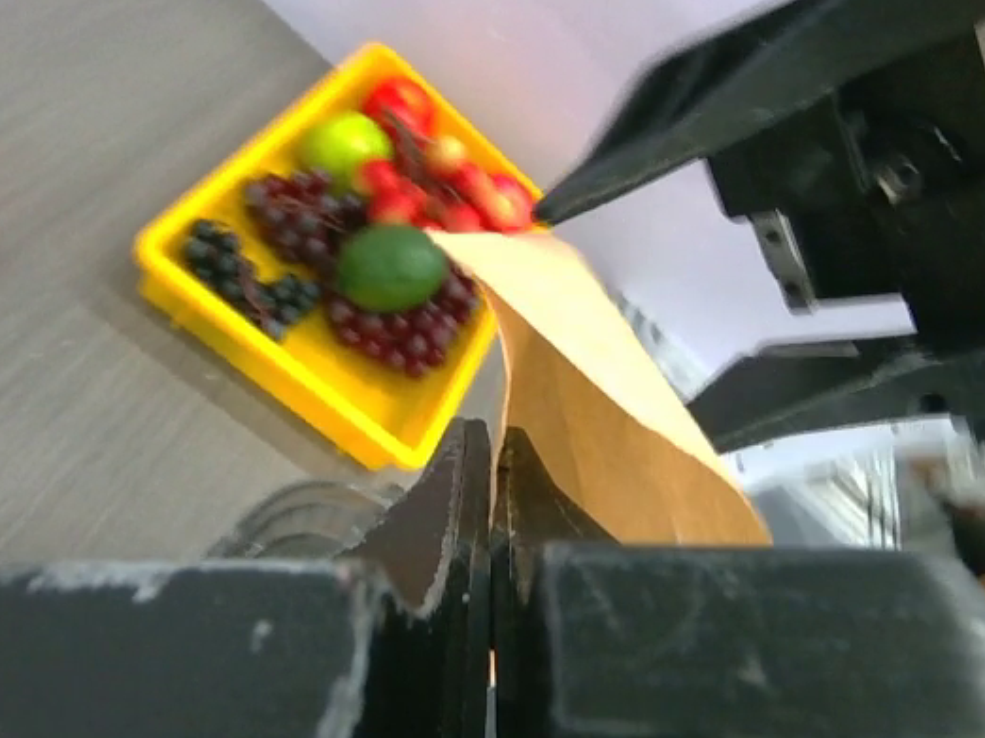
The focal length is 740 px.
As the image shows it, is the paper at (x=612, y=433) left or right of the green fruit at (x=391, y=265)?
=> Right.
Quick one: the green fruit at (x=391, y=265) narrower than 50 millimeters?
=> Nope.
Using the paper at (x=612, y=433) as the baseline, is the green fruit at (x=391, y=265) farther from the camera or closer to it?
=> Farther.
